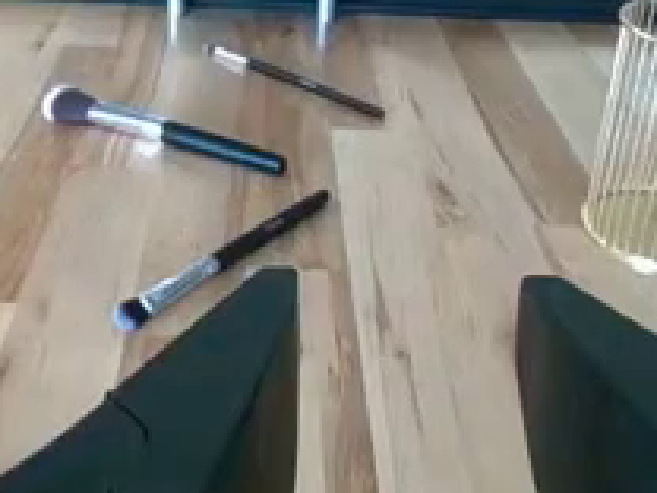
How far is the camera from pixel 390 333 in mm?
402

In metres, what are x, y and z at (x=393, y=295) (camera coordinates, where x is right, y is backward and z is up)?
(0.027, -0.426, -0.019)

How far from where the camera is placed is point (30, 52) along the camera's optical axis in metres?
0.634

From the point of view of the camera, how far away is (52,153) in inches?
20.25

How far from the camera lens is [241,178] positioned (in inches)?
19.96

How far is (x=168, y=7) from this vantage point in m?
0.718

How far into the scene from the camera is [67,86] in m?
0.548

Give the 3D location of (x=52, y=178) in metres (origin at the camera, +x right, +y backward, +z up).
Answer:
(-0.134, -0.495, 0.034)

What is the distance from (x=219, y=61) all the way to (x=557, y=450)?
56.6cm

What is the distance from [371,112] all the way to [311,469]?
288mm

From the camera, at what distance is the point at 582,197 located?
0.509 meters

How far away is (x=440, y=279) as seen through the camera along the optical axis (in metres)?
0.438

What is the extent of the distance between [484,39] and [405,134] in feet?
0.576

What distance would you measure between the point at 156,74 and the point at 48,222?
183 mm

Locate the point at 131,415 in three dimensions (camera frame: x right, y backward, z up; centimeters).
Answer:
(-1.4, -7.2, -1.2)

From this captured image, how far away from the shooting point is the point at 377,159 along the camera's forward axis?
53.4cm
